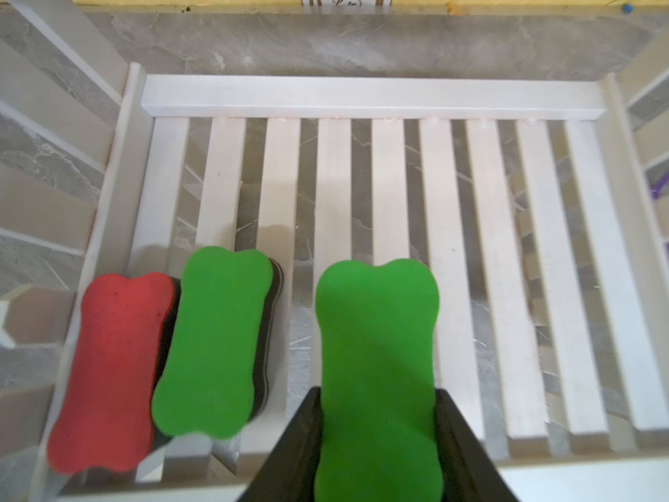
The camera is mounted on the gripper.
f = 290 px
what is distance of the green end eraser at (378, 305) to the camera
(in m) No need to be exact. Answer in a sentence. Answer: In camera coordinates, the green end eraser at (378, 305) has a depth of 0.09 m.
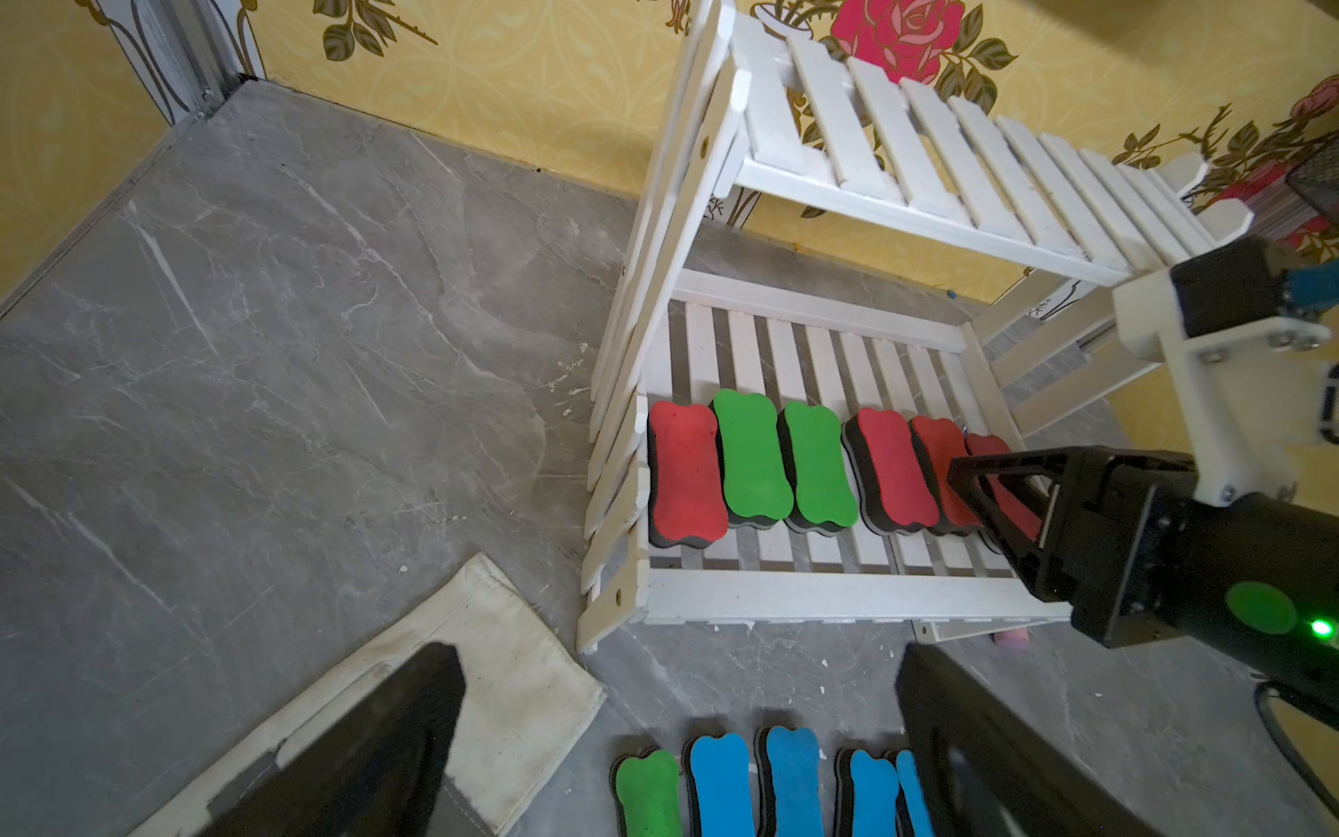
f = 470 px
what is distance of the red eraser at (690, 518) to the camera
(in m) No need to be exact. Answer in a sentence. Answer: In camera coordinates, the red eraser at (690, 518) has a depth of 0.22 m.
